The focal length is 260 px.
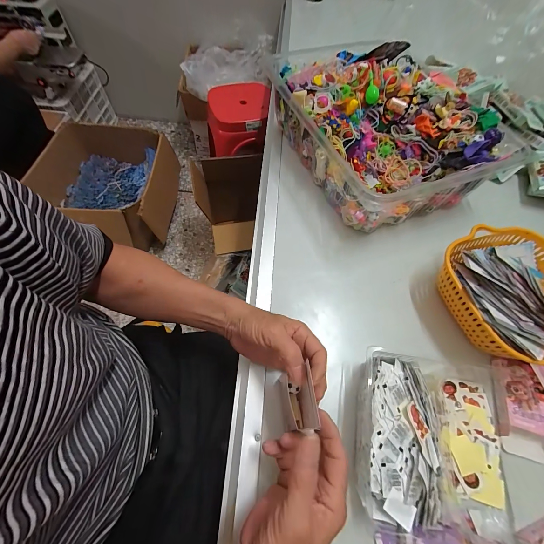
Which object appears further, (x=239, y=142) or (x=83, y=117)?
(x=83, y=117)

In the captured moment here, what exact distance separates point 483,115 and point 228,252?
0.729 meters

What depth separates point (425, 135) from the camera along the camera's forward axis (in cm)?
49.1

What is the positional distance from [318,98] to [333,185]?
166 millimetres

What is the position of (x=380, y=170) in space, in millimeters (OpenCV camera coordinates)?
(213, -199, 517)

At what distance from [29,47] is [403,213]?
1565 millimetres

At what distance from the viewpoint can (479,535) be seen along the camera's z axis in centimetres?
28.8

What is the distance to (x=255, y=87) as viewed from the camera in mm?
1064

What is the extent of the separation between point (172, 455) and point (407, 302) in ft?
1.403

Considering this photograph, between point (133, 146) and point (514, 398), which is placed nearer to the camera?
point (514, 398)

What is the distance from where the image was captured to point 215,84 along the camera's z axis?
3.616 feet

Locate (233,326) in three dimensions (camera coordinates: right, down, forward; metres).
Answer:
(-0.050, 0.070, 0.336)

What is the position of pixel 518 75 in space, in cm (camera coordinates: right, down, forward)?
(62.1, -49.6, 66.5)

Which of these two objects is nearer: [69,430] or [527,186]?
[69,430]

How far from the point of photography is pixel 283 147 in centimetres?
62.1

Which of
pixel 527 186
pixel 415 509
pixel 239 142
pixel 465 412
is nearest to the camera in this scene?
pixel 415 509

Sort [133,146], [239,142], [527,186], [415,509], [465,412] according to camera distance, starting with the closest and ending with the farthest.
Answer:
[415,509]
[465,412]
[527,186]
[239,142]
[133,146]

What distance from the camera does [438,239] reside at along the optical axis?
0.498m

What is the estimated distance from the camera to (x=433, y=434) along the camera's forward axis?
1.031ft

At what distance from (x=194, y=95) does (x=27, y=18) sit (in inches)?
29.18

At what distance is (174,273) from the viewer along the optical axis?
36.5cm

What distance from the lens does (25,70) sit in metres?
1.138

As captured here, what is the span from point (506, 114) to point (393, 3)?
57.1cm
